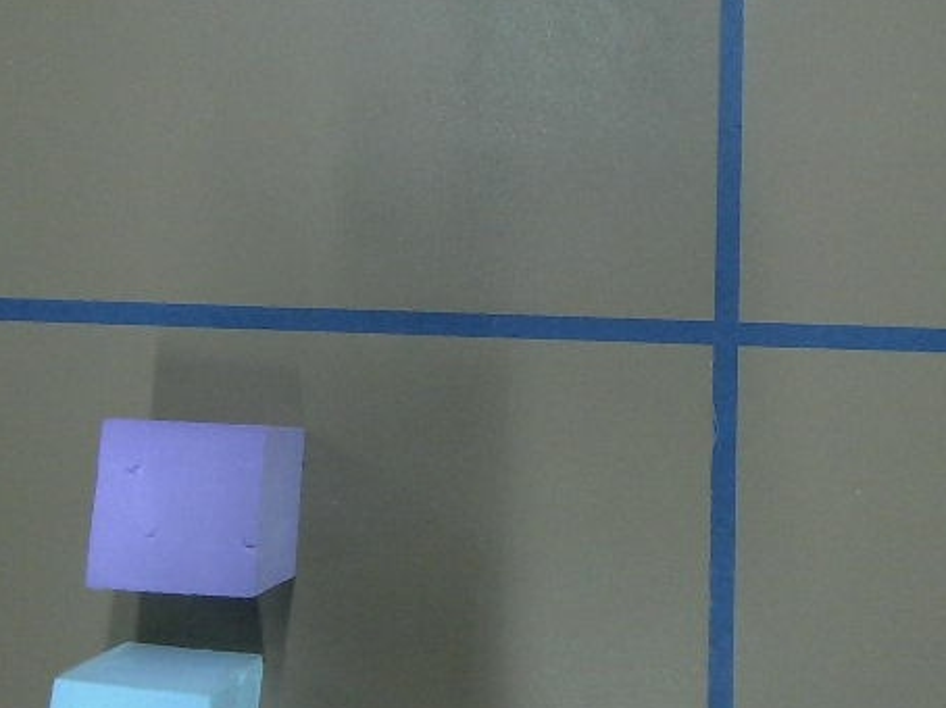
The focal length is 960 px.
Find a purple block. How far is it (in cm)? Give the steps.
Position in the image: (194, 517)
Edges: (95, 502), (297, 514)
Span in the image = sqrt((297 - 95)**2 + (514 - 502)**2) = 202 px
Actual span ~ 7.7 cm
Distance = focal length * actual span / span in the image = 960 * 7.7 / 202 = 36.6 cm
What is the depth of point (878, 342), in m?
0.40
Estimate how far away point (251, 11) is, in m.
0.43
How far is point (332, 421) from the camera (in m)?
0.40
